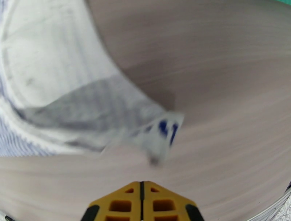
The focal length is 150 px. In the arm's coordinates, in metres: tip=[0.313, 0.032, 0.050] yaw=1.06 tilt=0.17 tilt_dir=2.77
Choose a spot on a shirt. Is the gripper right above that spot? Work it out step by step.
Shirt: at (47, 65)
Where the gripper would land: (148, 156)
Gap right in the image ≈ -0.082 m
Gap up in the image ≈ 0.080 m
Image right, in the arm's axes = (cos(yaw), sin(yaw)) = (cos(1.06), sin(1.06)) = (0.489, 0.872)
Image up, in the arm's axes = (-sin(yaw), cos(yaw)) = (-0.872, 0.489)
Move = gap right × image right + gap up × image up = -0.082 × (0.489, 0.872) + 0.080 × (-0.872, 0.489) = (-0.110, -0.032) m
Goal = tip + move = (0.313, 0.032) + (-0.110, -0.032) = (0.203, 0.000) m
Length of the move = √((-0.110)² + (-0.032)²) = 0.115 m
Lined up (within 0.02 m)? 0.115 ≥ 0.02, so no
